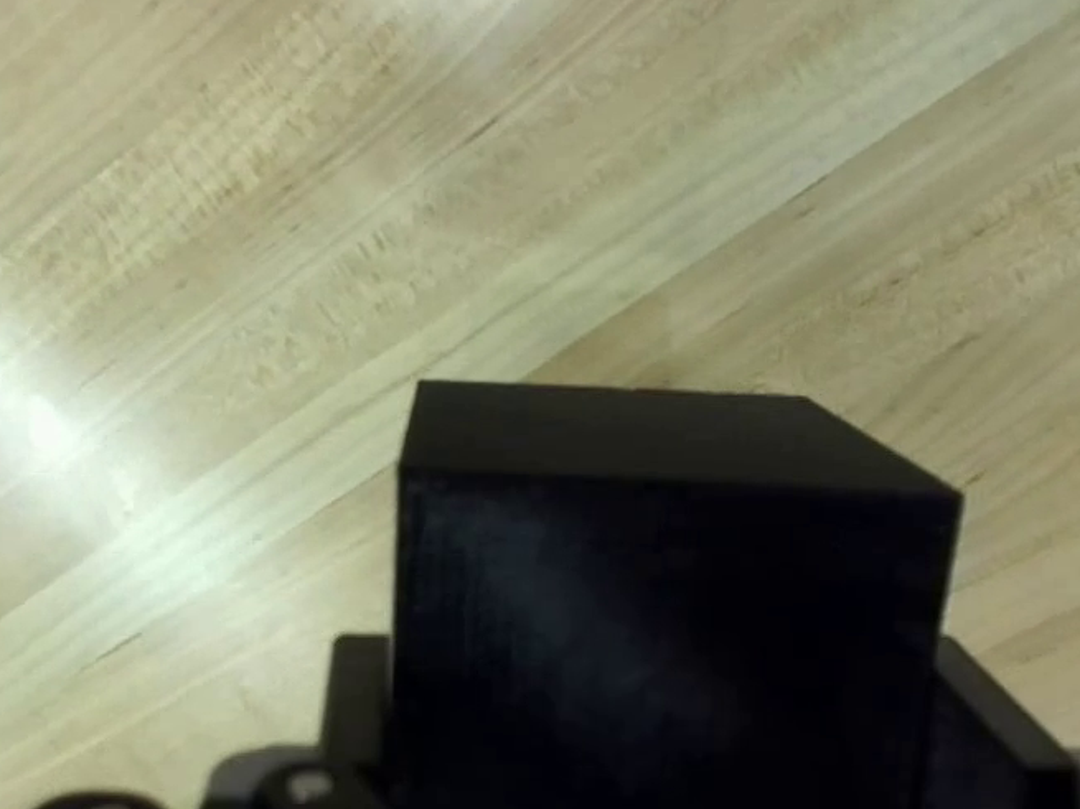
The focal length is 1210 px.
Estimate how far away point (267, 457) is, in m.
0.336
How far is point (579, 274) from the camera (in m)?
0.305
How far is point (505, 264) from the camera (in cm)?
30.6
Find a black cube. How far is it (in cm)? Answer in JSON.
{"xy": [665, 684], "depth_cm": 14.6}
